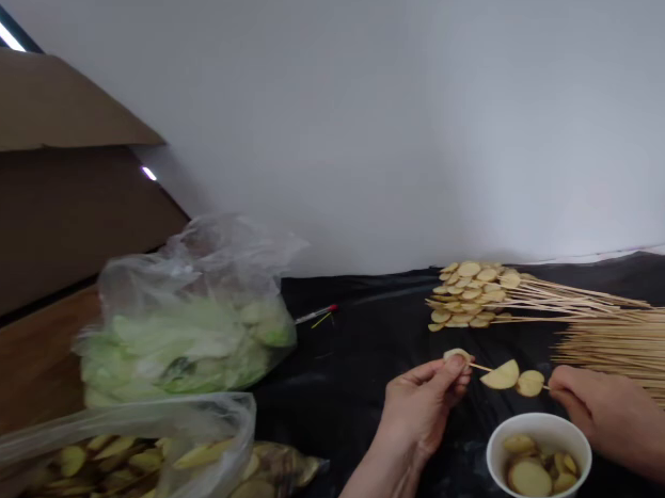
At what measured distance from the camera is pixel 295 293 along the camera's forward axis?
0.73 meters

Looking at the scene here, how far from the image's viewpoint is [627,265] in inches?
17.88

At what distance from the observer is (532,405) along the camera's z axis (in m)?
0.29

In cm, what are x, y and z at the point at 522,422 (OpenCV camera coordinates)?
(13.4, 17.8, 21.2)

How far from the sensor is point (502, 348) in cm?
38.5

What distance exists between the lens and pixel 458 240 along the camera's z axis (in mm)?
626

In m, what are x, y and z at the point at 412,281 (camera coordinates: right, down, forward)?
(0.147, 0.083, 0.666)

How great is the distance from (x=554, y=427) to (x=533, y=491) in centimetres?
5.8

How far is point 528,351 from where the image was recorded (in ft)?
1.18

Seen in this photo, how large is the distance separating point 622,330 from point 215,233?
0.54m

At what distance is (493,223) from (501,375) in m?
0.42

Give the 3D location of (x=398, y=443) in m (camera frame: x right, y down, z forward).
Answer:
(0.044, 0.201, 0.248)

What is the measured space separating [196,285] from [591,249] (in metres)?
0.64

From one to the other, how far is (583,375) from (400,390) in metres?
0.17

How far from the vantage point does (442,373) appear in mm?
297

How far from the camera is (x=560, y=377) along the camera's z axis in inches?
8.77

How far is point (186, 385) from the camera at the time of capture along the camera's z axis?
43.9cm

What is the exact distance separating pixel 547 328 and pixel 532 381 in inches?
6.62
